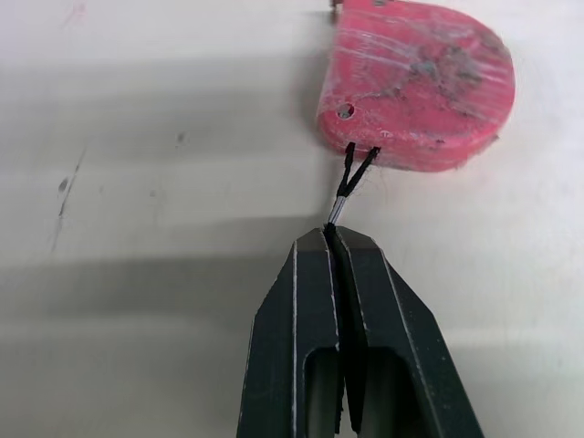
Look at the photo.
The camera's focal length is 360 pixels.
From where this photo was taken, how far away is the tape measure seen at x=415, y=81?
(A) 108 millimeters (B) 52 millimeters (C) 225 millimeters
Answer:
(A)
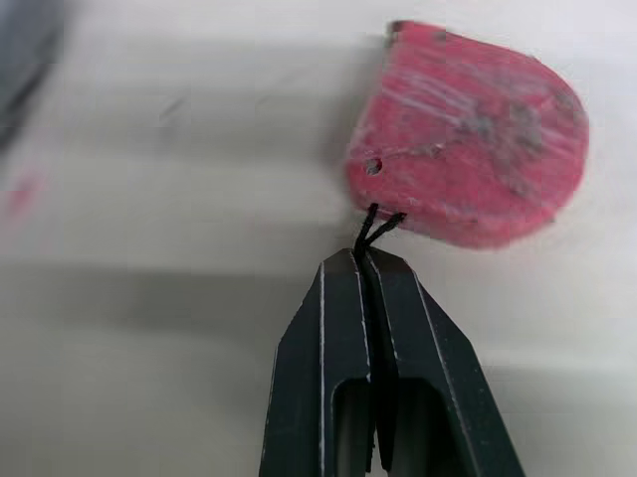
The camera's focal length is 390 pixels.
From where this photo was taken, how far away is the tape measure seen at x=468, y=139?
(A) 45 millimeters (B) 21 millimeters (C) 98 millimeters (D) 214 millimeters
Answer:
(C)
